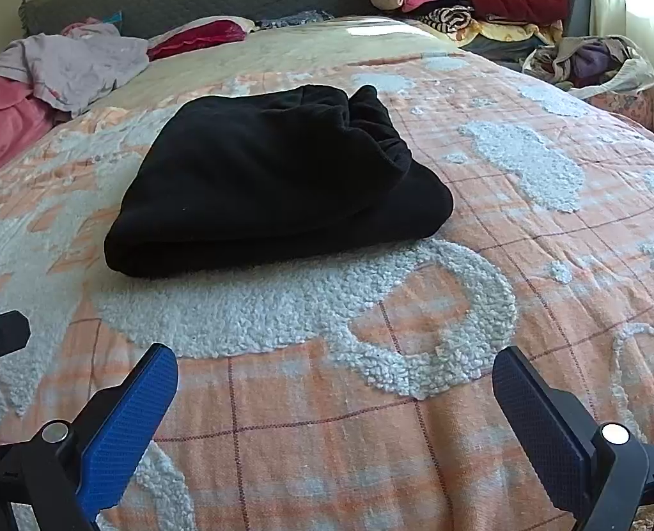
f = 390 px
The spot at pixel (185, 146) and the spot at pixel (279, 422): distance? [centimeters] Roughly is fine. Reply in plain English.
A string stretched from the spot at pixel (185, 146) to the spot at pixel (279, 422) would measure 19 cm.
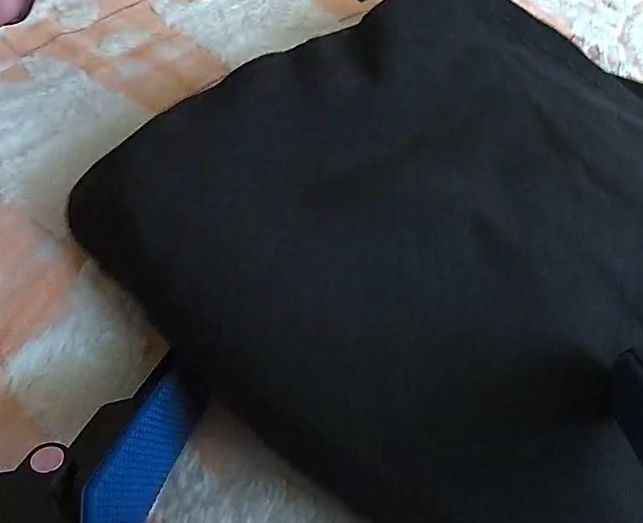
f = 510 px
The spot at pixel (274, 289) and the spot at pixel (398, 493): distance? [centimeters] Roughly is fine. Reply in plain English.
A string stretched from the spot at pixel (274, 289) to the spot at pixel (398, 493) would measure 5 cm.
